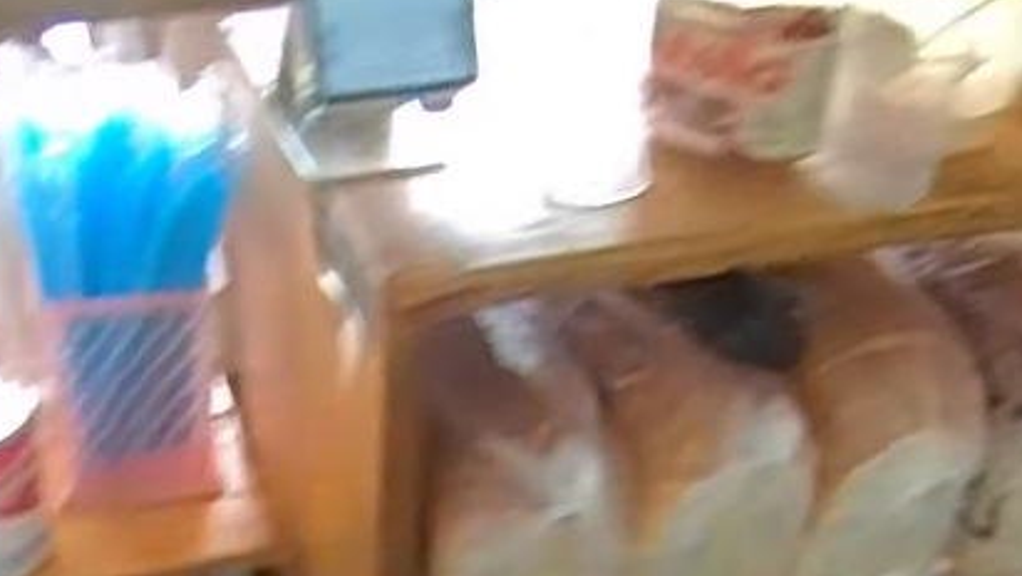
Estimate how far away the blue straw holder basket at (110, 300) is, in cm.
83.2
